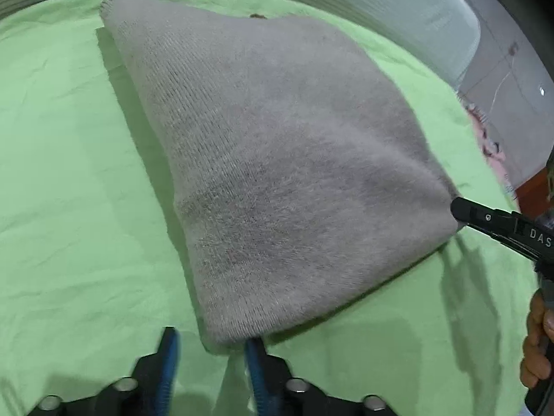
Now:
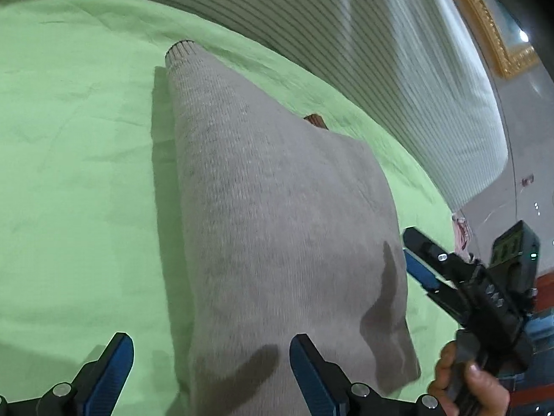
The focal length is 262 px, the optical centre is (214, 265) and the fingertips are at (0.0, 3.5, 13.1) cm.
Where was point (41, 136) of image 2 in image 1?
[12, 105]
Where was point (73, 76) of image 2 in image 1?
[29, 61]
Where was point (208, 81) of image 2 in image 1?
[143, 19]
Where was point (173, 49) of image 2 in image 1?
[103, 6]
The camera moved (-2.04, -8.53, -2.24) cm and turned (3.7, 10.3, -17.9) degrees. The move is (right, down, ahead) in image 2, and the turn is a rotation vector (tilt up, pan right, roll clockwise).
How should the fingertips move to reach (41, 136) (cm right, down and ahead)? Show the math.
In image 1: (12, 105)
Lens distortion: too large to triangulate
Estimated depth ≈ 14.3 cm
Right of the camera ≈ -12.7 cm
Down from the camera ≈ -9.4 cm
Offset = (right, down, depth) - fingertips = (-12.7, -9.4, 14.3) - (0.0, 3.5, 13.1) = (-12.7, -12.9, 1.2) cm
Between the fingers? no
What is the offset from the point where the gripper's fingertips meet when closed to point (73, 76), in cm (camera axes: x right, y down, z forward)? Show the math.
In image 1: (29, 61)
Lens distortion: too large to triangulate
Estimated depth ≈ 15.7 cm
Right of the camera ≈ -12.2 cm
Down from the camera ≈ -16.3 cm
Offset = (right, down, depth) - fingertips = (-12.2, -16.3, 15.7) - (0.0, 3.5, 13.1) = (-12.2, -19.8, 2.6) cm
Between the fingers? no
